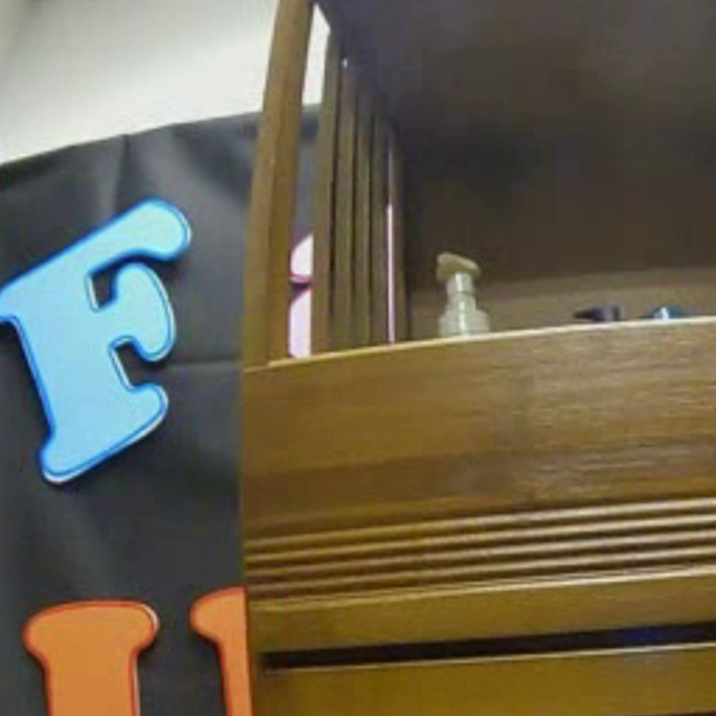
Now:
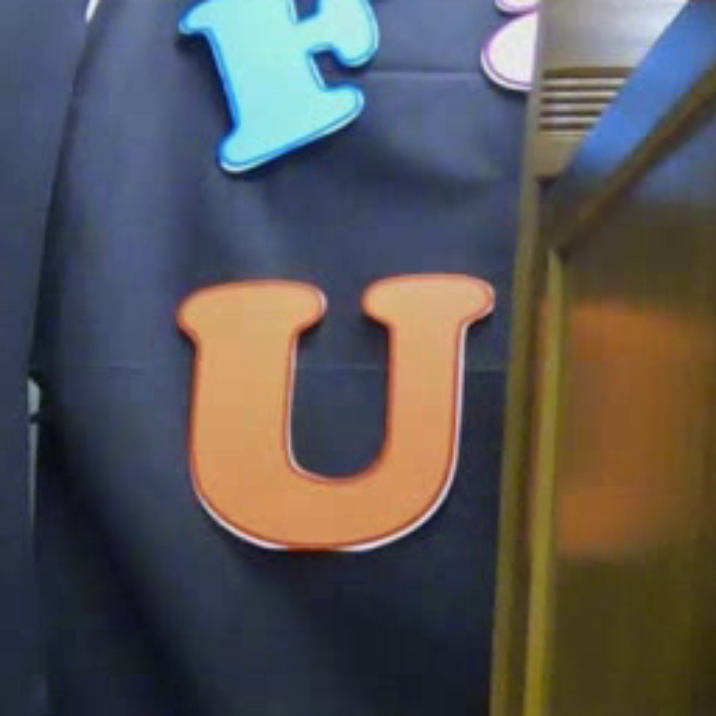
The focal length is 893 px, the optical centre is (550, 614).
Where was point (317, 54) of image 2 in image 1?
[119, 347]
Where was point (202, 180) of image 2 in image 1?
[28, 489]
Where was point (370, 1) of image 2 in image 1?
[164, 282]
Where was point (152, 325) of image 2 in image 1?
[2, 645]
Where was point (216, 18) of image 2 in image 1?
[22, 304]
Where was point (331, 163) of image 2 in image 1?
[143, 468]
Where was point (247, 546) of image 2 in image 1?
out of view
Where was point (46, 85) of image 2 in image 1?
out of view
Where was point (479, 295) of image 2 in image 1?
hidden
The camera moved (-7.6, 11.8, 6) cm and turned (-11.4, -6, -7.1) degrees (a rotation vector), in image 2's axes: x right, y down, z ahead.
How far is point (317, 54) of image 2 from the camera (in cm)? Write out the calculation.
Same point in image 1: (119, 347)
Lens distortion: too large to triangulate
Depth by eye ≈ 70.7 cm
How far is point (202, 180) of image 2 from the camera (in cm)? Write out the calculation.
Same point in image 1: (28, 489)
Lens distortion: too large to triangulate
Depth by eye ≈ 73.1 cm
